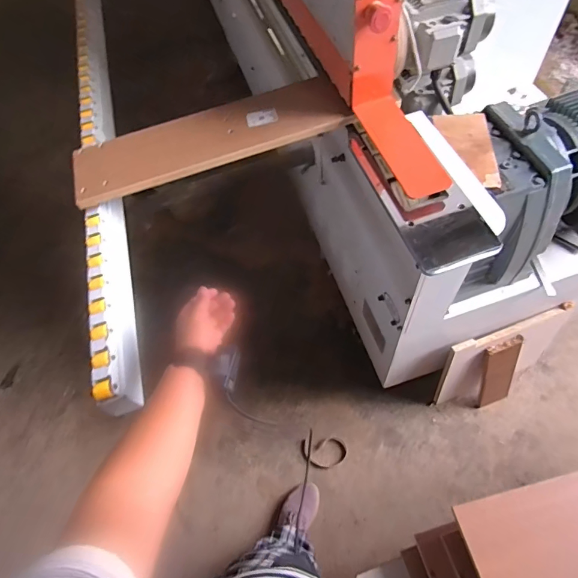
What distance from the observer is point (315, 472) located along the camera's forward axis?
1.35 metres

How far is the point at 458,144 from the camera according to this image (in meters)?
0.80

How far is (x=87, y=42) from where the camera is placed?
3.797 ft

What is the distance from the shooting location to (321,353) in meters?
1.57

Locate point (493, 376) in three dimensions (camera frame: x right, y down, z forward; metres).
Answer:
(0.669, 0.285, 1.311)

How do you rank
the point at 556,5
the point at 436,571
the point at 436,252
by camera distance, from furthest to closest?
1. the point at 556,5
2. the point at 436,571
3. the point at 436,252

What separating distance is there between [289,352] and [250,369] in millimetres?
169

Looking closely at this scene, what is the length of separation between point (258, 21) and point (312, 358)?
4.103ft

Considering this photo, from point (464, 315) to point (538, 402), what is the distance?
2.235 feet

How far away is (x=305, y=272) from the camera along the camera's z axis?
1604 mm

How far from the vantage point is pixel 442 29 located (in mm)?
747

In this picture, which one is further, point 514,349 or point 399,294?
point 514,349

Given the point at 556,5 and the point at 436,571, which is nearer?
the point at 436,571

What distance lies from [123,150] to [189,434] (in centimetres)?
63.7

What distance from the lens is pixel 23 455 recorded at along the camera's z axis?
4.886 feet

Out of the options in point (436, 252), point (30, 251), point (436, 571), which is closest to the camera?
point (436, 252)

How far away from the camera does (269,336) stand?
1584 mm

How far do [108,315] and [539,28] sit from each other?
143.1cm

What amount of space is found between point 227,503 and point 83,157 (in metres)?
1.10

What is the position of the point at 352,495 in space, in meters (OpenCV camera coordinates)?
(0.209, 0.676, 1.312)

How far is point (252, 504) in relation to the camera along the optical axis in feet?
4.29

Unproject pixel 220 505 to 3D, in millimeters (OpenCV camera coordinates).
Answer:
(-220, 702, 1299)
